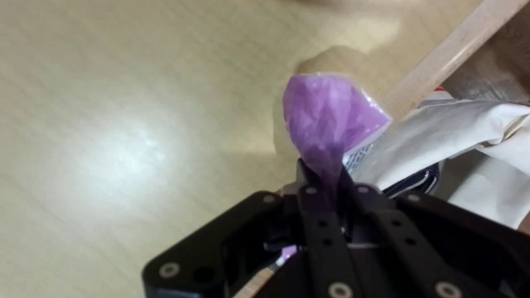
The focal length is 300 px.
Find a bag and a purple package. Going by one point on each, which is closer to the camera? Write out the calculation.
Bag: pixel (451, 126), depth ≈ 28.4 cm
Purple package: pixel (321, 109), depth ≈ 14.4 cm
Depths: 14.4 < 28.4
Closer to the camera: purple package
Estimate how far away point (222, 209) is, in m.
0.20
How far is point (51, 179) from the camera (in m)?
0.20
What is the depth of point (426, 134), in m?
0.29
